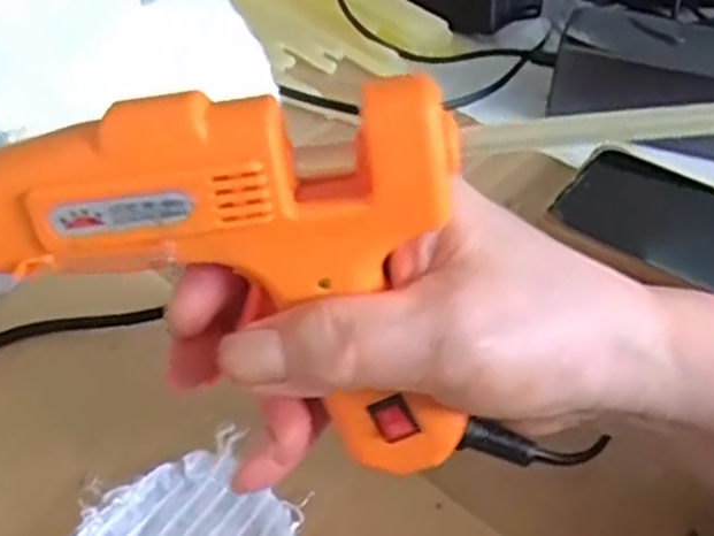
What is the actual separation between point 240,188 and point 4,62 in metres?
0.235

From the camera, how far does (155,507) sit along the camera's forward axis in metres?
0.279

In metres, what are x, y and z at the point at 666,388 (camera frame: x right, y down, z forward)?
(0.083, 0.032, 0.231)

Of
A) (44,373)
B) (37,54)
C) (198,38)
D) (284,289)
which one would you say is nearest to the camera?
(284,289)

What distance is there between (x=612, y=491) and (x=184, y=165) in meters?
0.188

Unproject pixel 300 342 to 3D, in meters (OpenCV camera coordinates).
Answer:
(-0.013, 0.017, 0.202)

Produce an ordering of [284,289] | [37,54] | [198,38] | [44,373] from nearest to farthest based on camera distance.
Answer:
[284,289] < [44,373] < [37,54] < [198,38]

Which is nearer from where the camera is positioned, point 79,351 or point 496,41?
point 79,351

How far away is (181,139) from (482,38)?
0.388 m

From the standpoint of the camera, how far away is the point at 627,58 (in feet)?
1.419

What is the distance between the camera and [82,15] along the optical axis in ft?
1.308

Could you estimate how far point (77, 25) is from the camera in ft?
1.306

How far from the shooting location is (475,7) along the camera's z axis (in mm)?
535

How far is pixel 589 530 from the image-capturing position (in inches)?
11.11

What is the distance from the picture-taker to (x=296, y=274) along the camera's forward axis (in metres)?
0.210

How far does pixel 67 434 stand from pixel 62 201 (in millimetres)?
134

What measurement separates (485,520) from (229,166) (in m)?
0.157

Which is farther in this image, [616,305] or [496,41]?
[496,41]

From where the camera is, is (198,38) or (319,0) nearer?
(198,38)

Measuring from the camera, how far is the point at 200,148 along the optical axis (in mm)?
191

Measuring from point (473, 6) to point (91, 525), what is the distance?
392 millimetres

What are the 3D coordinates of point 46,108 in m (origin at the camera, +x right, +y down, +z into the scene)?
(-0.138, -0.071, 0.389)

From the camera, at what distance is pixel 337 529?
0.279m
